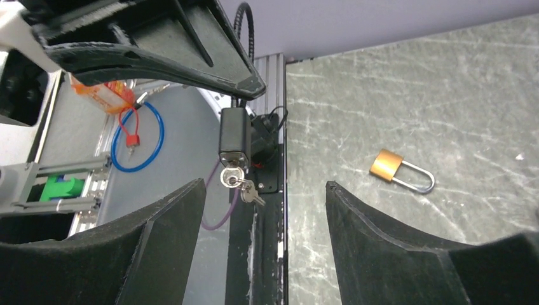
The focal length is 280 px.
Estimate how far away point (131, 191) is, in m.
0.72
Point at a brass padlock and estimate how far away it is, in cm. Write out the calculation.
Pixel: (388, 161)
Edges: (376, 159), (431, 188)
Apparent size = √((431 − 376)² + (188 − 159)²) = 62 px
Actual size ≈ 11.2 cm
Distance from the camera = focal length × actual size / apparent size = 280 × 11.2 / 62 = 50.6 cm
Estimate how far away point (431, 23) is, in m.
0.65
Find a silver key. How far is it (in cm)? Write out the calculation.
Pixel: (232, 174)
Edges: (229, 187), (234, 166)
Apparent size = √((234 − 229)² + (187 − 166)²) = 22 px
Actual size ≈ 1.4 cm
Distance from the camera = focal length × actual size / apparent size = 280 × 1.4 / 22 = 17.8 cm
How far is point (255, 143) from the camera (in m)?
0.53
